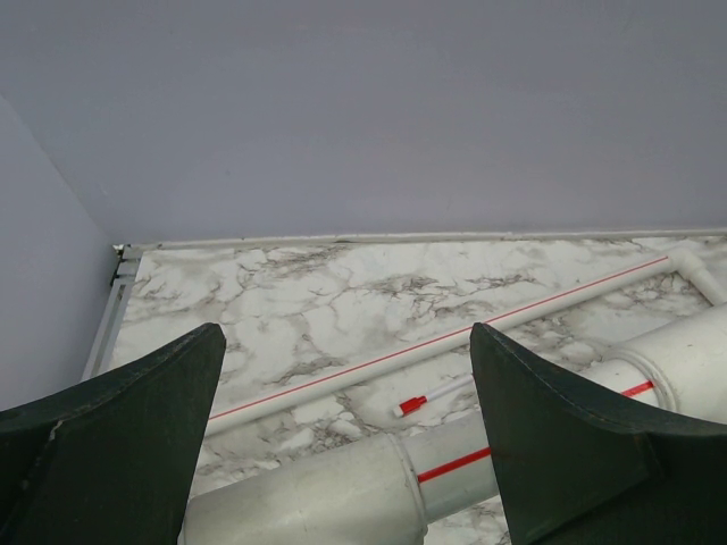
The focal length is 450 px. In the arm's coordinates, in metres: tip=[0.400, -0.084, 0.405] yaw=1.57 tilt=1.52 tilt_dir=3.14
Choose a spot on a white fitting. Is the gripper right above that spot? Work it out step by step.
White fitting: at (357, 502)
Going straight down, the gripper lands at: (348, 519)
Offset right in the picture ≈ 0.004 m
Offset up in the picture ≈ -0.047 m (measured parallel to the ground, though from here the point appears above the landing spot)
Picture right, in the arm's axes = (cos(yaw), sin(yaw)) = (cos(1.57), sin(1.57)) = (0.001, 1.000)
Picture up, in the arm's axes = (-sin(yaw), cos(yaw)) = (-1.000, 0.001)
Move = offset right · picture right + offset up · picture up = 0.004 · (0.001, 1.000) + (-0.047) · (-1.000, 0.001) = (0.047, 0.004) m
Goal = tip + move = (0.400, -0.084) + (0.047, 0.004) = (0.447, -0.080) m
Length of the move = √(0.047² + 0.004²) = 0.047 m
Lined up (within 0.02 m)? 0.047 ≥ 0.02, so no
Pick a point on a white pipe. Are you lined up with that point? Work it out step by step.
White pipe: at (264, 405)
Going straight down, the gripper lands at: (348, 519)
Offset right in the picture ≈ -0.101 m
Offset up in the picture ≈ 0.118 m
Picture right, in the arm's axes = (cos(yaw), sin(yaw)) = (cos(1.57), sin(1.57)) = (0.001, 1.000)
Picture up, in the arm's axes = (-sin(yaw), cos(yaw)) = (-1.000, 0.001)
Move = offset right · picture right + offset up · picture up = -0.101 · (0.001, 1.000) + 0.118 · (-1.000, 0.001) = (-0.118, -0.101) m
Goal = tip + move = (0.400, -0.084) + (-0.118, -0.101) = (0.282, -0.185) m
Length of the move = √((-0.118)² + (-0.101)²) = 0.155 m
Lined up (within 0.02 m)? 0.155 ≥ 0.02, so no
